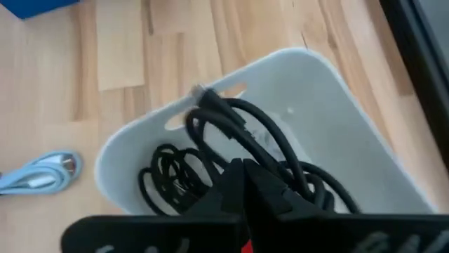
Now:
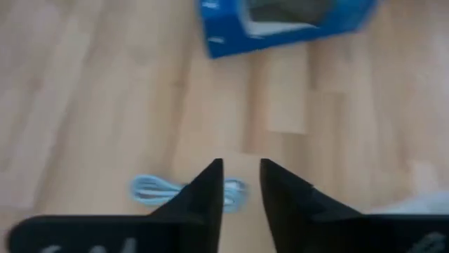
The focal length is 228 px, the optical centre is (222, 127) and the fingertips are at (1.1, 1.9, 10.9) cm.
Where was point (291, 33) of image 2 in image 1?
out of view
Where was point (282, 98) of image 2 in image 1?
[114, 50]
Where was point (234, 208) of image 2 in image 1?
[57, 188]
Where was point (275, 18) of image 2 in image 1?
out of view
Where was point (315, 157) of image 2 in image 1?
[155, 107]
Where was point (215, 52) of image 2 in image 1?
[31, 10]
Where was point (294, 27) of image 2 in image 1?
out of view
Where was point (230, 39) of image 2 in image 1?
out of view
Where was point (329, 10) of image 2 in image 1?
out of view
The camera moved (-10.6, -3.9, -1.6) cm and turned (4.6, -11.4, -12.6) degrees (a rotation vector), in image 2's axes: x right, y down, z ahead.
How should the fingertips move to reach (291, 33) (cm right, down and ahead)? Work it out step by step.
In image 1: out of view, so can't triangulate
Depth by eye ≈ 25.4 cm
Right of the camera = (x - centre x) × depth / focal length = (291 - 222) × 25.4 / 228 = 7.7 cm
Down from the camera = (y - centre y) × depth / focal length = (33 - 127) × 25.4 / 228 = -10.5 cm
Offset = (right, down, depth) - fingertips = (7.7, -10.5, 25.4) - (1.1, 1.9, 10.9) = (6.6, -12.4, 14.5) cm
Between the fingers? no
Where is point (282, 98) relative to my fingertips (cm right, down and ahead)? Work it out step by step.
In image 1: (114, 50)
Lens distortion: small
With the camera's turn undone = (114, 50) rotated by (-4.6, 11.4, 12.6) degrees = (182, 59)
Disparity in x = 182 - 282 = -100 px
Pixels from centre = 182 - 222 = -40 px
Depth = (focal length × move right - pixels from centre × move ahead) / disparity = (228 × (-10.6) - (-40) × (-1.6)) / (-100) = (-2416.8 - 64) / (-100) = -2480.8 / (-100) = 24.8 cm
Right of the camera = (x - centre x) × depth / focal length = (282 - 222) × 24.8 / 228 = 6.5 cm
Down from the camera = (y - centre y) × depth / focal length = (98 - 127) × 24.8 / 228 = -3.2 cm
Offset = (right, down, depth) - fingertips = (6.5, -3.2, 24.8) - (1.1, 1.9, 10.9) = (5.4, -5.1, 13.9) cm
Between the fingers? no
